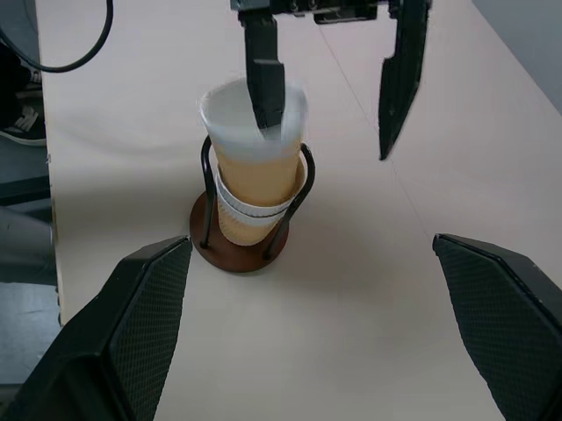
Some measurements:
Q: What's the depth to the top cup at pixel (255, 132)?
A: ~0.218 meters
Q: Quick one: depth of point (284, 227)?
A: ~0.302 meters
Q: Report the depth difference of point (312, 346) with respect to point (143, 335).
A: ~0.263 meters
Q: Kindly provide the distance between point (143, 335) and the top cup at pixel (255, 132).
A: ~0.168 meters
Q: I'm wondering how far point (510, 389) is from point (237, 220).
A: ~0.233 meters
